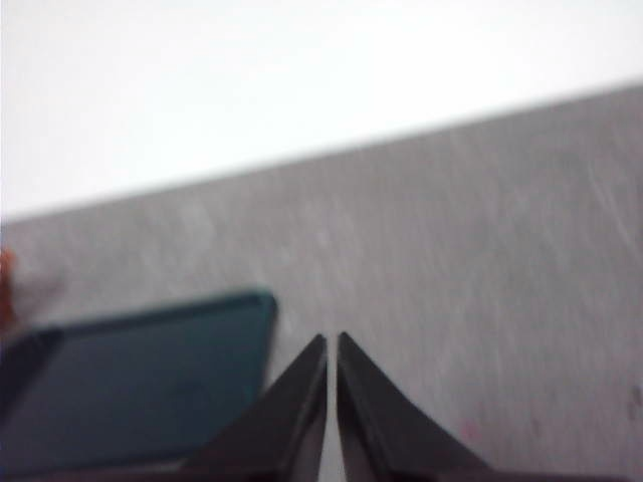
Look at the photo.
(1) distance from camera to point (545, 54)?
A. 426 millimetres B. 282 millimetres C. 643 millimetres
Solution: C.
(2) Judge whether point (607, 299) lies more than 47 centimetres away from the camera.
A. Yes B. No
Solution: B.
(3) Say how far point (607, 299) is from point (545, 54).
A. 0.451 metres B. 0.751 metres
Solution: A.
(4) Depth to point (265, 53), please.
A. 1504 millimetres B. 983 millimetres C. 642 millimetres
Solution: C.
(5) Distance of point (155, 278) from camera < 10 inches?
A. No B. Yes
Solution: A.
